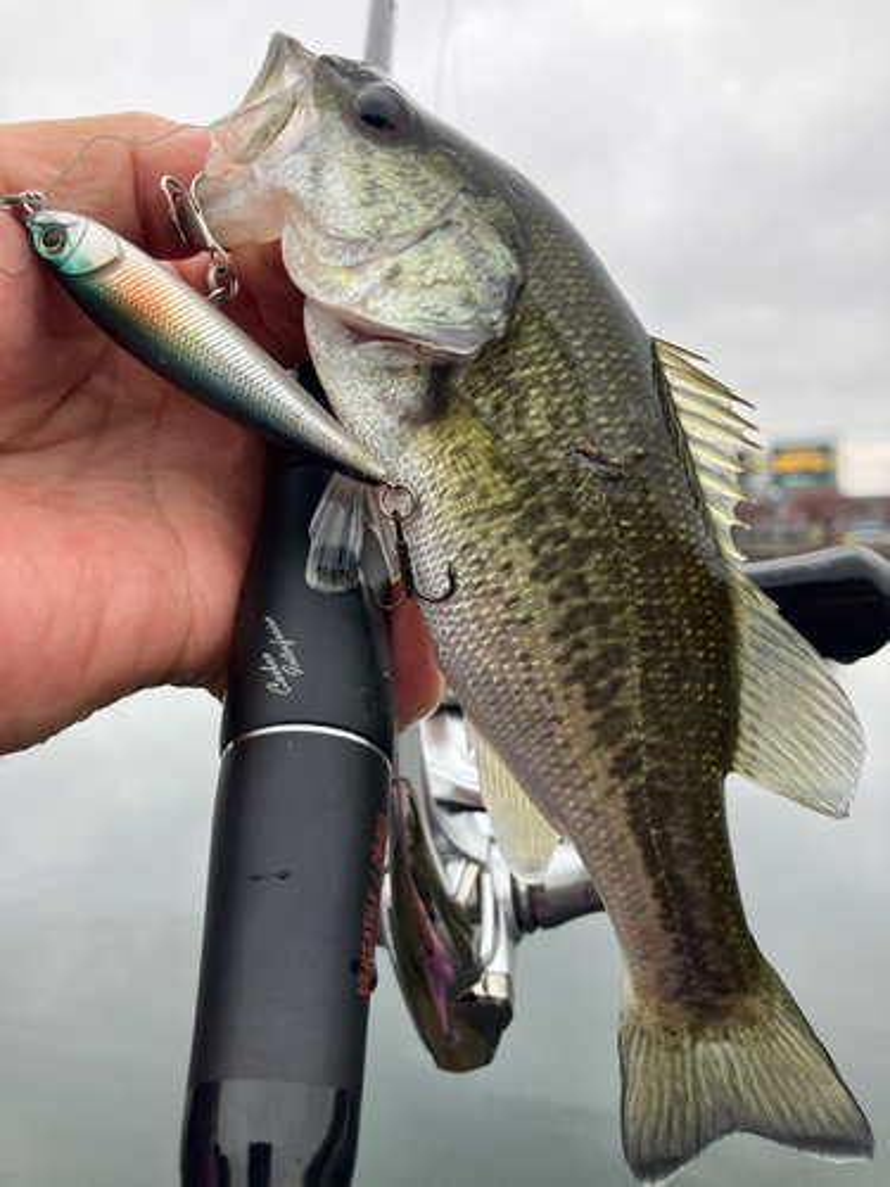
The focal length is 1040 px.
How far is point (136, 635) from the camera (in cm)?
17.4
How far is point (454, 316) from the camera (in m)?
0.174
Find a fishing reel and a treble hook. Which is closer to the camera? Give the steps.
Fishing reel: at (463, 900), depth ≈ 26.2 cm
Treble hook: at (407, 551), depth ≈ 17.3 cm
Depths: 17.3 < 26.2
Closer to the camera: treble hook
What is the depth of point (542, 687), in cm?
16.7
